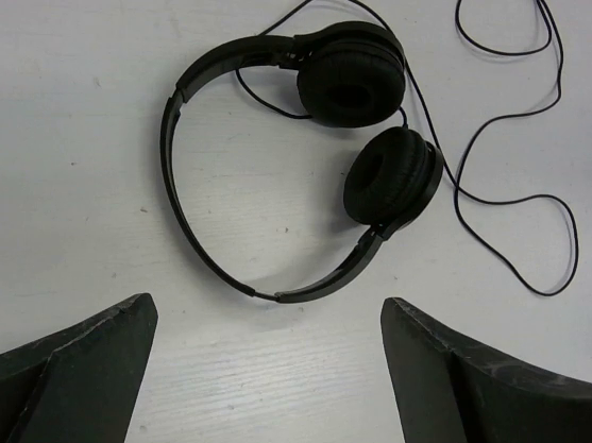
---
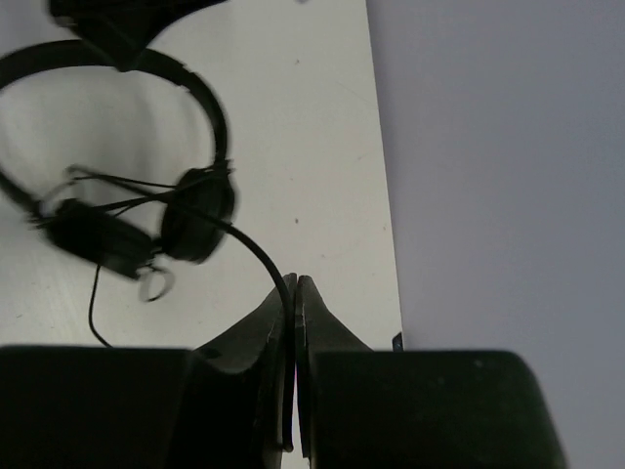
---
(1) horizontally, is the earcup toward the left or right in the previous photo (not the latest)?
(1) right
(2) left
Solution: (1)
